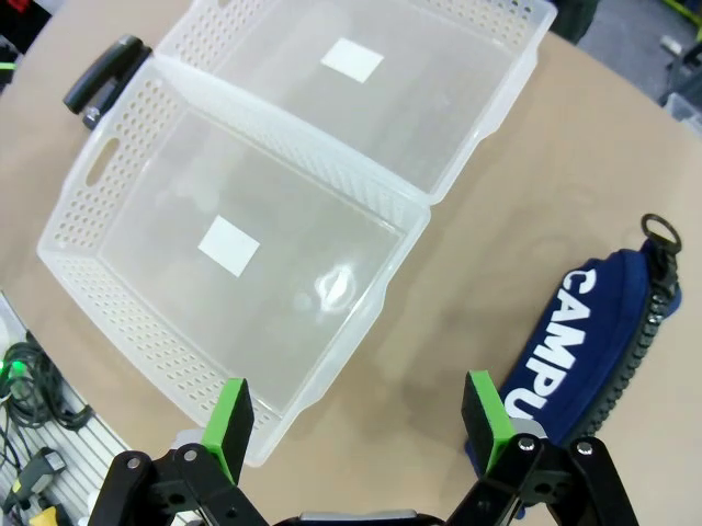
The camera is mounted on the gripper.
The pouch located at [580, 340] is how far from point [320, 350]? No need to be exact. Tell me briefly.
=> Straight line: 20 cm.
Which is farther away in this picture, point [185, 313] or the pouch located at [580, 340]? Answer in a sentence.
=> It's point [185, 313].
Estimate how far from the lens point [502, 143] is. No need to be exact. Answer in a sentence.
=> That's 32 cm.
Report the depth value at point [259, 61]. No need to be exact. Tell me briefly.
=> 35 cm or so.
Based on this photo, what's the distance between point [643, 506] and point [502, 143]? No need to be exact. Answer in a sentence.
=> It comes to 38 cm.
Can you tell how far point [320, 350] is from the camera? No need to be exact. Tell me briefly.
=> About 32 cm from the camera.
